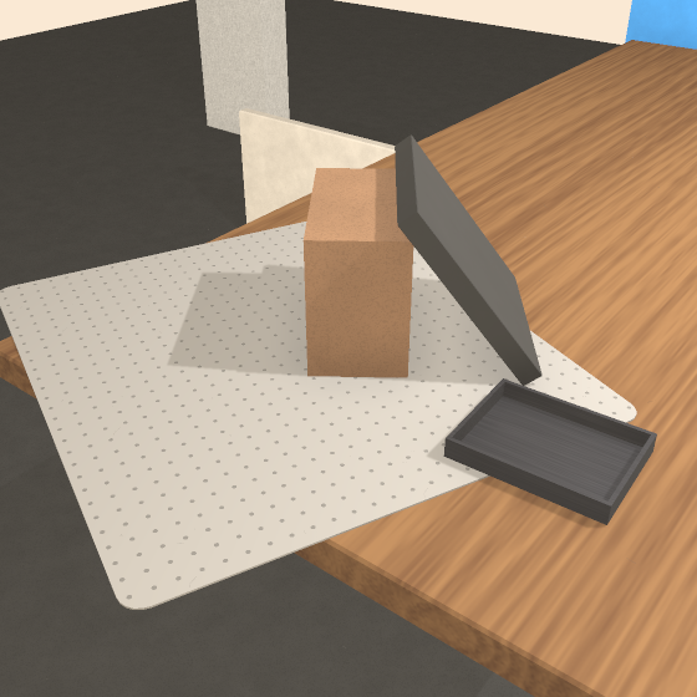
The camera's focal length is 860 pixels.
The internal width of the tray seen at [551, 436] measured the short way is 7.6 centimetres.
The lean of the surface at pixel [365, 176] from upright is 90°.
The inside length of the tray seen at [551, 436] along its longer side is 10.4 centimetres.
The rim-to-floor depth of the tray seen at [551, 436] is 1.2 centimetres.
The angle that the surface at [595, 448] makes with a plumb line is 90°.
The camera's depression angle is 33°.
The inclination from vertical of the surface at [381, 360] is 0°.
